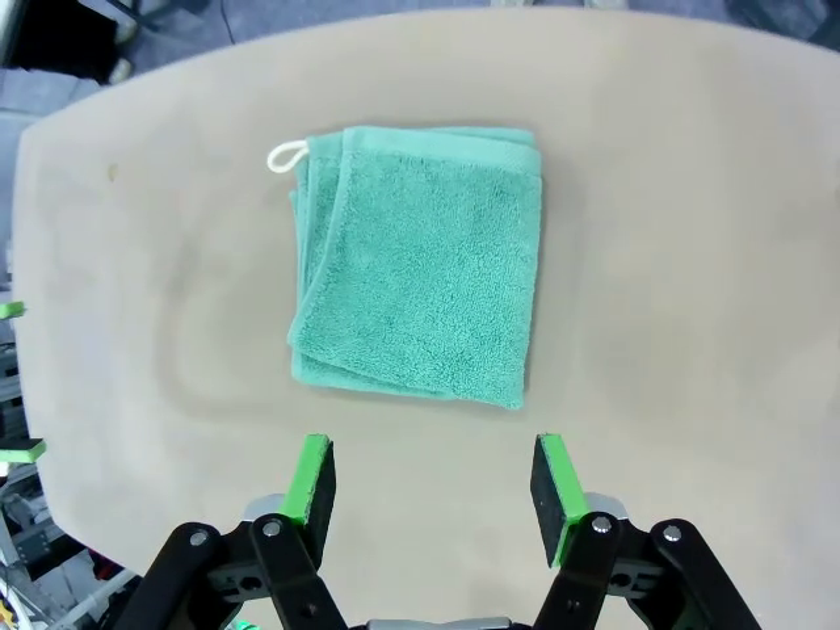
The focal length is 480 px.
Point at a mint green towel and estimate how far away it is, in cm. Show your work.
Location: (418, 219)
Opposite edges: (408, 394), (419, 130)
Span in the image = √((419 − 408)² + (394 − 130)²) = 264 px
Physical span ≈ 18.8 cm
Distance from the camera = focal length × physical span ÷ span in the image = 480 × 18.8 ÷ 264 = 34.2 cm
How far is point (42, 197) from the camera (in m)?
0.460
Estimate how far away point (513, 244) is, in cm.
31.2
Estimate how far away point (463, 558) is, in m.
0.364
